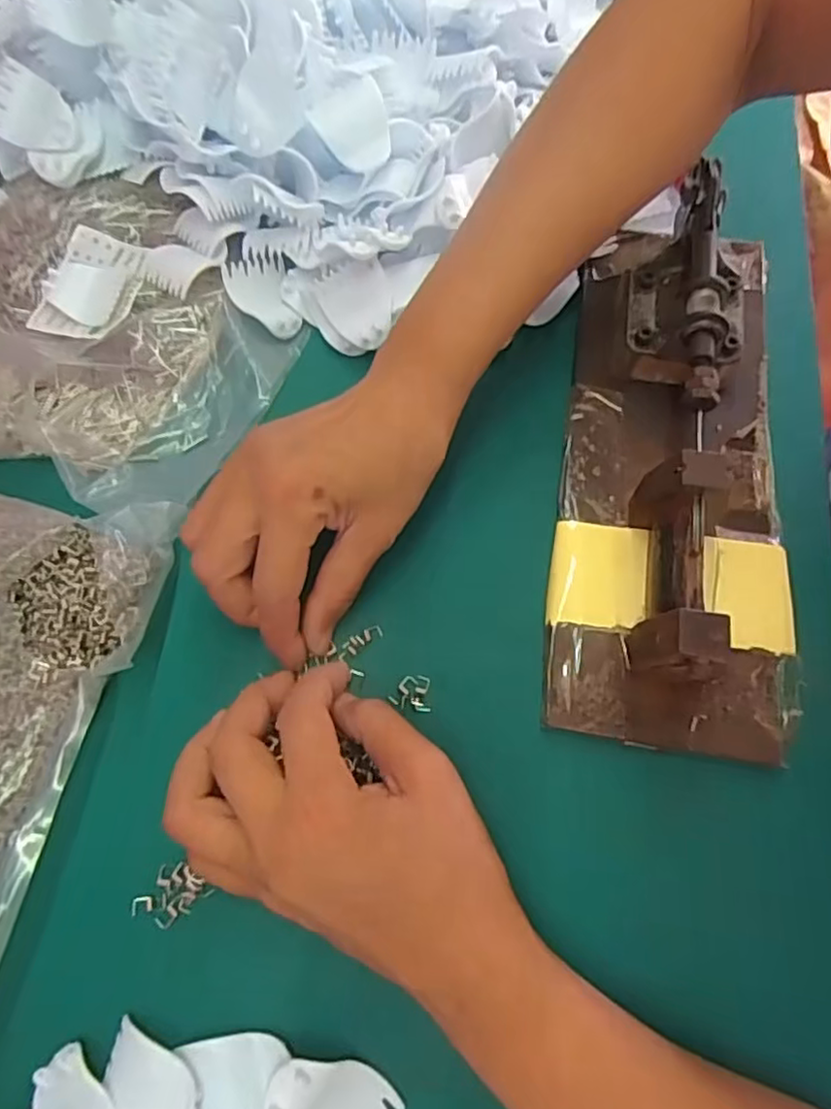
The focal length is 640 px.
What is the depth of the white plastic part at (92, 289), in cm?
35.7
